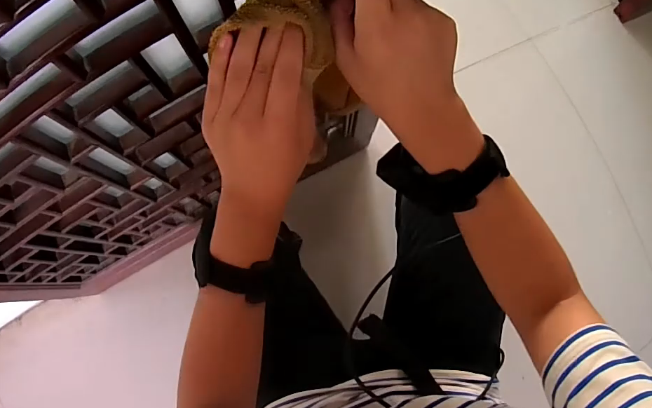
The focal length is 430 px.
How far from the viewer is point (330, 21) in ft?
0.930

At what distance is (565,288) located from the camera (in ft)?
1.065

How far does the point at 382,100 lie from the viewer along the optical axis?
28.9 cm

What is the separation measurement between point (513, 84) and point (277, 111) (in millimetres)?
811

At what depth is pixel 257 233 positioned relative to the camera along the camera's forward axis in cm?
33.6

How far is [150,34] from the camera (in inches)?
9.83

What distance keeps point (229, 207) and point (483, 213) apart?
195mm

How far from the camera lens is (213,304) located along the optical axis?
13.45 inches

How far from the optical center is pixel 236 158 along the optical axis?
1.014 feet

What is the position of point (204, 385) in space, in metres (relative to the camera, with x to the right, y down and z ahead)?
(-0.104, 0.155, 0.338)

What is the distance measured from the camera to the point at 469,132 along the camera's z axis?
29.6 centimetres

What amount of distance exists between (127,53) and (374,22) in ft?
0.528

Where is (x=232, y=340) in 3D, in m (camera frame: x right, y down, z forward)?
(-0.078, 0.114, 0.343)

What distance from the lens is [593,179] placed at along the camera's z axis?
2.830ft

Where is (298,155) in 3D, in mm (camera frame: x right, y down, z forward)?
(-20, -35, 316)
